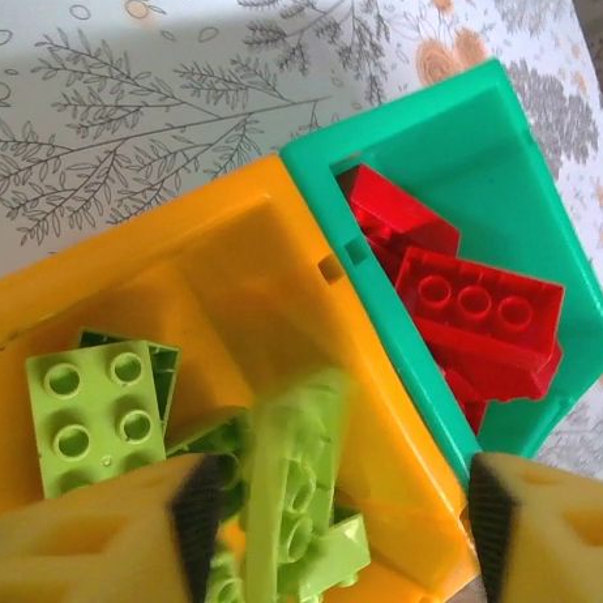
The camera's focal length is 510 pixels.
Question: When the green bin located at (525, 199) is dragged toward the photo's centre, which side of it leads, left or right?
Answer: left

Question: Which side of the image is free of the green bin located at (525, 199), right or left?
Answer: left

